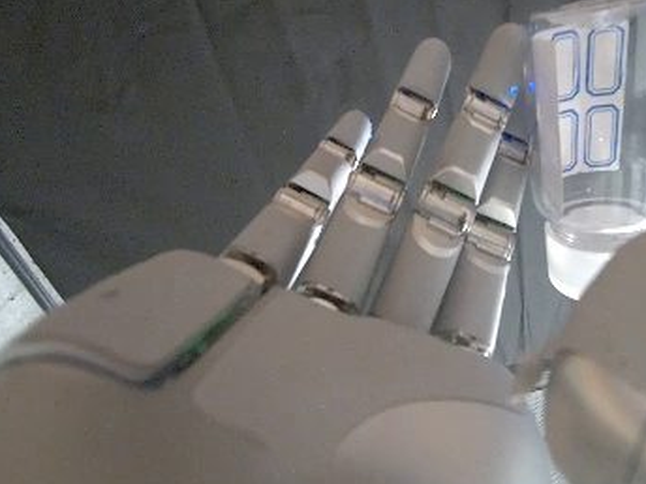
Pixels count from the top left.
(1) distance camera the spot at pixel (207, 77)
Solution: 592 mm
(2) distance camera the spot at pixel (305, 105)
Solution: 593 mm
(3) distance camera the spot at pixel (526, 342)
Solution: 755 mm
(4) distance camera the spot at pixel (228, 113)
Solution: 613 mm
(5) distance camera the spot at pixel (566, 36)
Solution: 93 mm
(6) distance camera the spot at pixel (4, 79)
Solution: 627 mm
